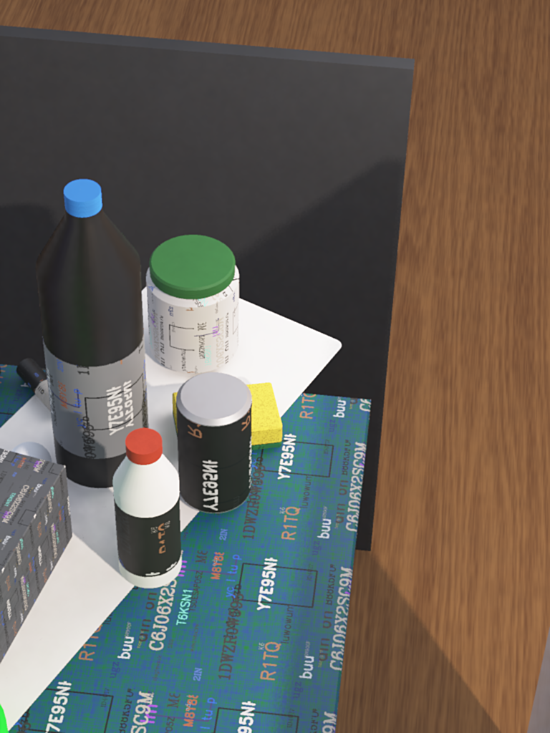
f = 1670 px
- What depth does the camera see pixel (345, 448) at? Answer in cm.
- 158 cm
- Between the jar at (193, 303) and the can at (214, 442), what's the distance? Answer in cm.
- 18 cm
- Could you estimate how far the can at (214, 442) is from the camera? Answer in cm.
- 145 cm
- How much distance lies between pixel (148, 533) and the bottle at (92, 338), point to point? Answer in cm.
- 17 cm
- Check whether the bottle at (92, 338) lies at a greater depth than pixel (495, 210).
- no
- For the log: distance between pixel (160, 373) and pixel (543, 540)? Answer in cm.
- 88 cm
